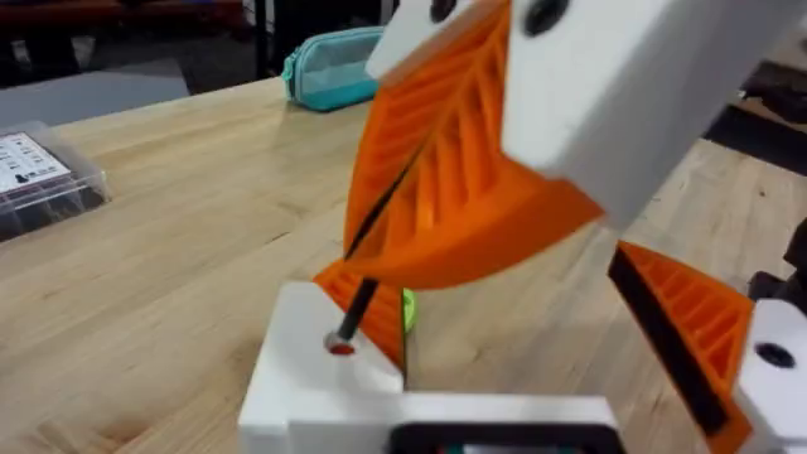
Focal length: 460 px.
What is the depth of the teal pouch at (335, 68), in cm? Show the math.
True size ≈ 10.5 cm
Endpoints: (329, 32), (342, 107)
Size in pixels = sqrt((342 - 329)^2 + (107 - 32)^2) = 76 px
Distance from the camera = focal length * true size / size in pixels = 460 * 10.5 / 76 = 63.6 cm
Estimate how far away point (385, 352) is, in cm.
12.0
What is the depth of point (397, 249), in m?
0.128
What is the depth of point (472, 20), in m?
0.135
